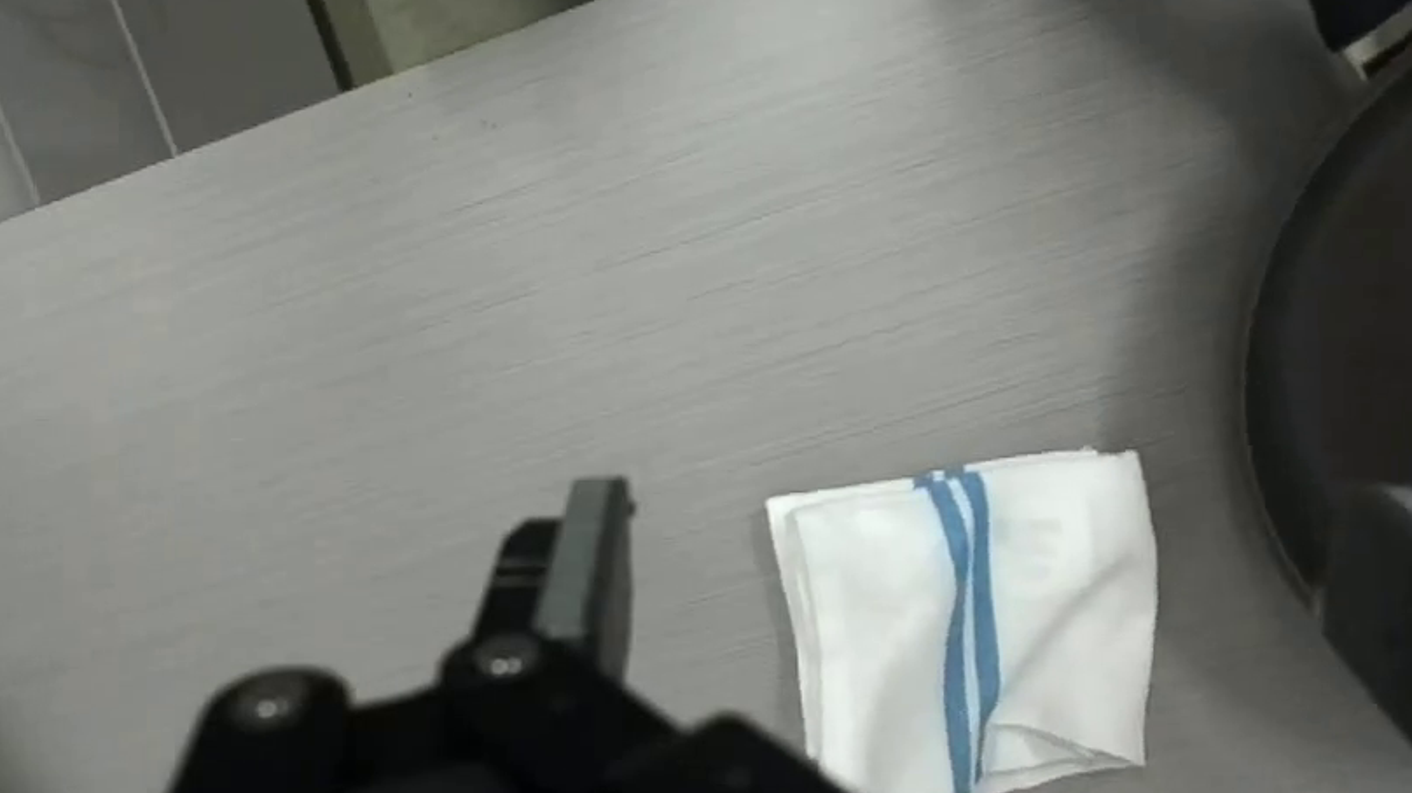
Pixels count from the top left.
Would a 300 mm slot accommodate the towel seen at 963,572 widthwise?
yes
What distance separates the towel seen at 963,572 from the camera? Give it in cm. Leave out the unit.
58.3
